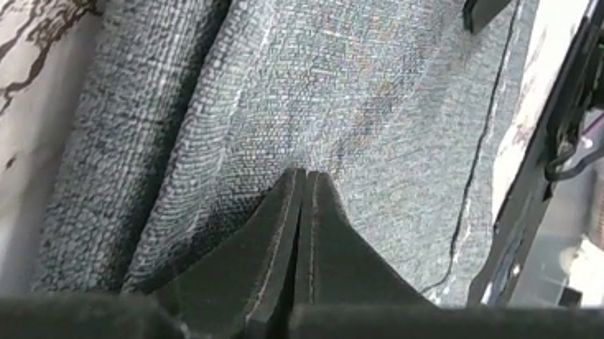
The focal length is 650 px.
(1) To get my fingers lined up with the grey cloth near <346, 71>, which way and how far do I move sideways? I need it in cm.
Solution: right by 1 cm
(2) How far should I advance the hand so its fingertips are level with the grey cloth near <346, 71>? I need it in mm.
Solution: 32 mm
